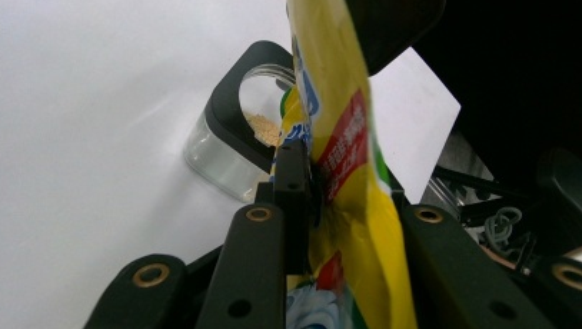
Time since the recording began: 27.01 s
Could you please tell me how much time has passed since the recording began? 27.01 s
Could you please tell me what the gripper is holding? A shiny yellow packet
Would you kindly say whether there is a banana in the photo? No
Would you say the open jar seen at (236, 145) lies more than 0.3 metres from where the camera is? nope
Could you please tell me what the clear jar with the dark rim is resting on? A white tabletop
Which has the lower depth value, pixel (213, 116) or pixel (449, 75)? pixel (213, 116)
